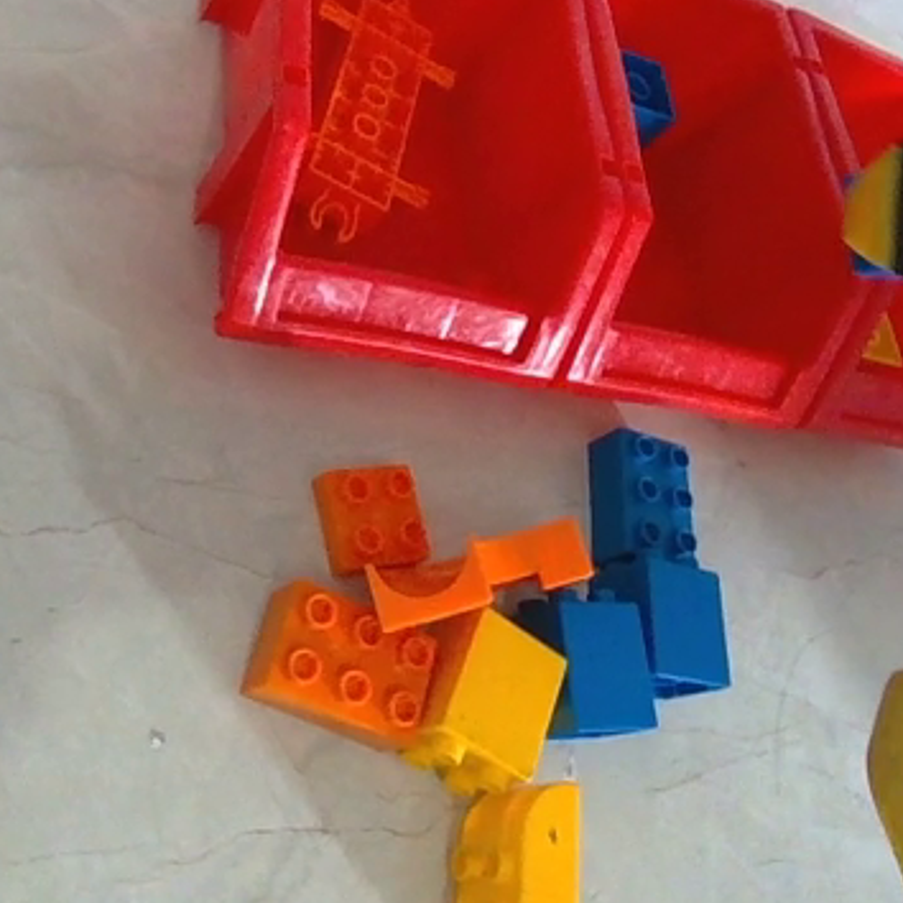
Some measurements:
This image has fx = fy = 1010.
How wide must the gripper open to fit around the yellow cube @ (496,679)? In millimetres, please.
35 mm
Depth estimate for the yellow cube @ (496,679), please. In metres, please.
0.285 m
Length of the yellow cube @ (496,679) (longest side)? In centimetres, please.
5.0 cm
